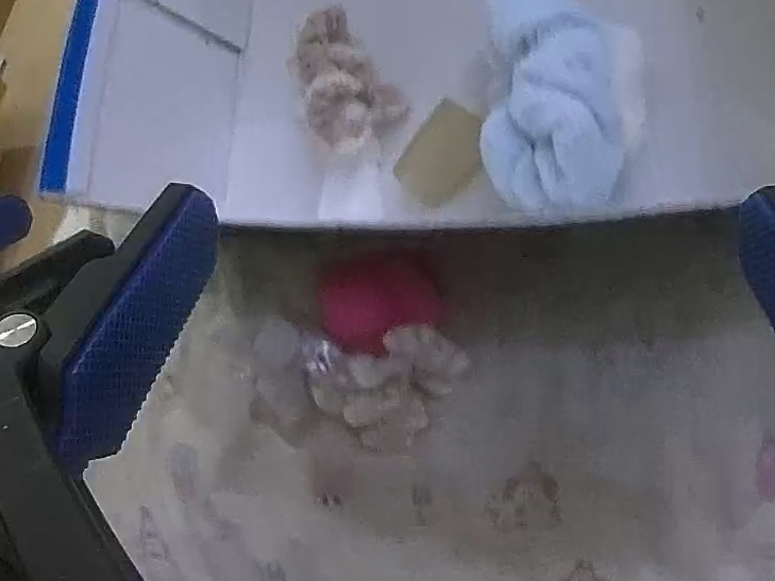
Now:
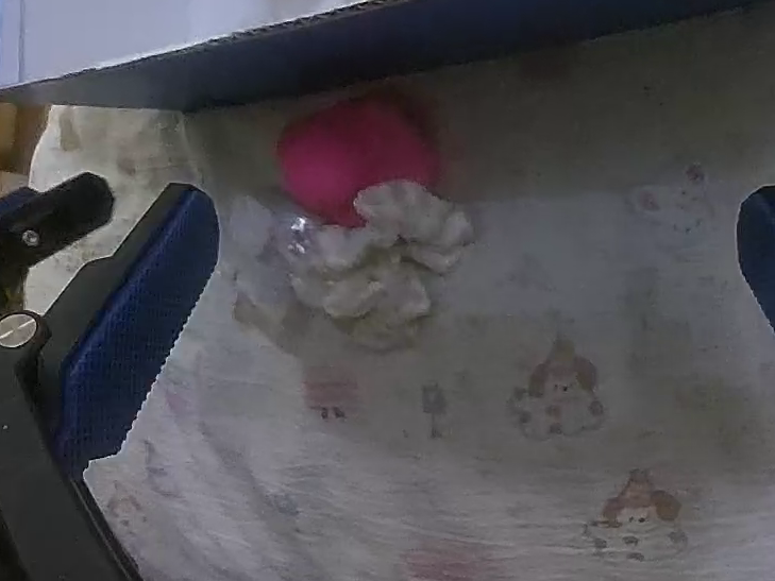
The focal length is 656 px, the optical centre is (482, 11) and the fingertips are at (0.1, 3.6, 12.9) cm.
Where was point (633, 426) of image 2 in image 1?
[582, 527]
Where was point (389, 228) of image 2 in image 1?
[407, 361]
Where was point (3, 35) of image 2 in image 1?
[77, 155]
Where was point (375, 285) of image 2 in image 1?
[387, 403]
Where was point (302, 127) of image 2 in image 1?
[334, 270]
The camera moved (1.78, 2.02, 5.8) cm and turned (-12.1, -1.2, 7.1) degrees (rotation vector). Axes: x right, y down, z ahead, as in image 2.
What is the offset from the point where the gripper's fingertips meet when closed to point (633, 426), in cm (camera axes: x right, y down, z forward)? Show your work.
Match in image 1: (582, 527)
Lens distortion: too large to triangulate
Depth ≈ 15.6 cm
Right of the camera ≈ 4.3 cm
Down from the camera ≈ 11.8 cm
Offset = (right, down, depth) - fingertips = (4.3, 11.8, 15.6) - (0.1, 3.6, 12.9) = (4.2, 8.2, 2.7) cm
If I closed now, would that point be between the fingertips? no
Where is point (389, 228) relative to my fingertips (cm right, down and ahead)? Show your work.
Match in image 1: (407, 361)
Lens distortion: large, but it mostly cancels out here
Without the rotation = (407, 361) rotated by (12.1, 1.2, -7.1) degrees = (459, 204)
Disparity in x = 459 - 389 = 70 px
Pixels from centre = 459 - 482 = -23 px
Depth = (focal length · move right - pixels from centre · move ahead) / disparity = (656 · 1.78 - (-23) · 5.8) / 70 = (1167.68 - (-133.4)) / 70 = 1301.08 / 70 = 18.6 cm
Right of the camera ≈ -2.8 cm
Down from the camera ≈ 6.5 cm
Offset = (right, down, depth) - fingertips = (-2.8, 6.5, 18.6) - (0.1, 3.6, 12.9) = (-2.9, 2.9, 5.7) cm
If I closed now, would that point be between the fingertips? no
